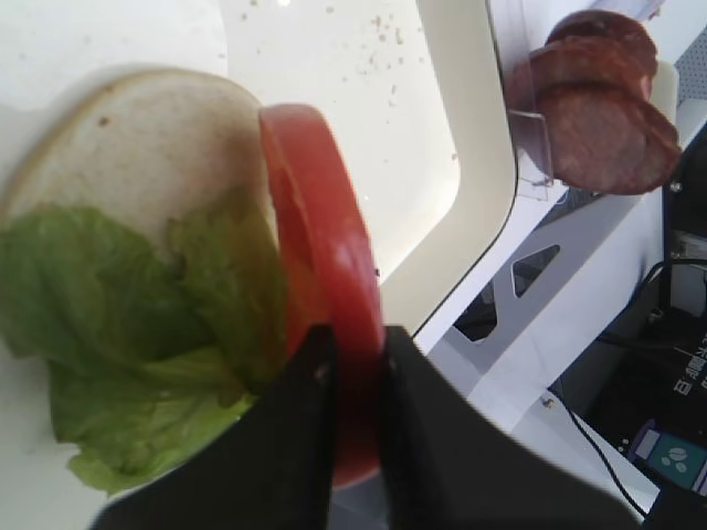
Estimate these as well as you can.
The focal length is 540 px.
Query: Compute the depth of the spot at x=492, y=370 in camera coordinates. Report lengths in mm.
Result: Approximately 497 millimetres.
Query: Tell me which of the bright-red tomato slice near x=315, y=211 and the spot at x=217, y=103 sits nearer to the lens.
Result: The closer one is the bright-red tomato slice near x=315, y=211.
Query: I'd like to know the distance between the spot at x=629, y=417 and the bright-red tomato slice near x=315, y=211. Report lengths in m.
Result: The distance is about 3.468 metres.
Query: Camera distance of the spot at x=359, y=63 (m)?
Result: The camera is 0.189 metres from the spot at x=359, y=63.
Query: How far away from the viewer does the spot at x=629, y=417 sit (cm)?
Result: Depth: 304.7 centimetres.
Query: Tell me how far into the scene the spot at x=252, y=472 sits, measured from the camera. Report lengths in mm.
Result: The camera is 64 millimetres from the spot at x=252, y=472.
